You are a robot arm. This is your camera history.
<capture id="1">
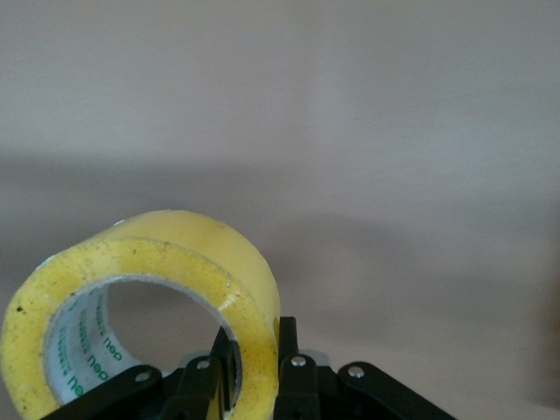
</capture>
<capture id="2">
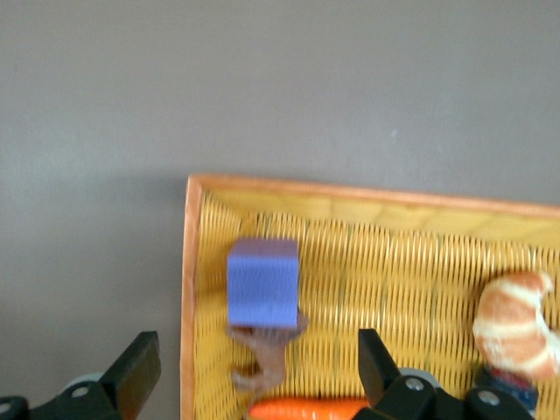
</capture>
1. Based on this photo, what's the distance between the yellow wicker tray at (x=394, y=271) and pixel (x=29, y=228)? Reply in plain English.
The yellow wicker tray at (x=394, y=271) and pixel (x=29, y=228) are 40.1 centimeters apart.
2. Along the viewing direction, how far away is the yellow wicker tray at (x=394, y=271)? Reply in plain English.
The yellow wicker tray at (x=394, y=271) sits 33.8 centimeters from the camera.
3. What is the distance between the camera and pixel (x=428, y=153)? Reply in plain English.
The range from the camera to pixel (x=428, y=153) is 33.1 centimeters.
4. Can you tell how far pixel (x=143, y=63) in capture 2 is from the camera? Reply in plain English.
Seen from the camera, pixel (x=143, y=63) in capture 2 lies at a depth of 35.2 centimeters.
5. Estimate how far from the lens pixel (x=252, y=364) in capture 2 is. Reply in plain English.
The estimated depth of pixel (x=252, y=364) in capture 2 from the camera is 35.4 centimeters.
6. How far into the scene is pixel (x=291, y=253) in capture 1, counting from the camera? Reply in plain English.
From where the picture was taken, pixel (x=291, y=253) in capture 1 is about 32.5 centimeters away.
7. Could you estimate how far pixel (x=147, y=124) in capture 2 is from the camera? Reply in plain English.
Relative to the camera, pixel (x=147, y=124) in capture 2 sits at a depth of 35.6 centimeters.
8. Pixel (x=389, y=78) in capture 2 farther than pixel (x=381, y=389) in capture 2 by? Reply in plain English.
From the camera, pixel (x=389, y=78) in capture 2 is more distant than pixel (x=381, y=389) in capture 2 by 21.6 centimeters.
